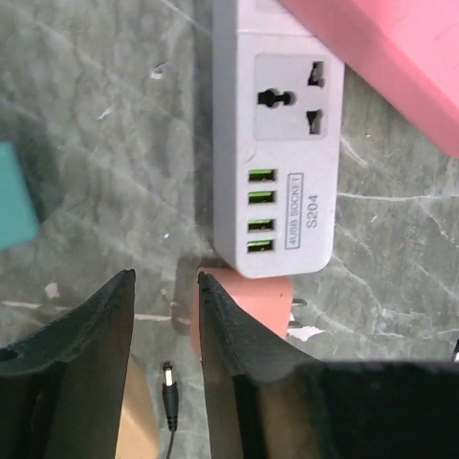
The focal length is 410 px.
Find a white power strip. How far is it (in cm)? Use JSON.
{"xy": [277, 71], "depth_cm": 16.7}
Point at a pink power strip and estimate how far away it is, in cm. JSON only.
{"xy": [458, 57], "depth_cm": 15.2}
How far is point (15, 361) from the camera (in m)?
0.071
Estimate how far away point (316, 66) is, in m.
0.176
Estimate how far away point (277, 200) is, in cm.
18.0
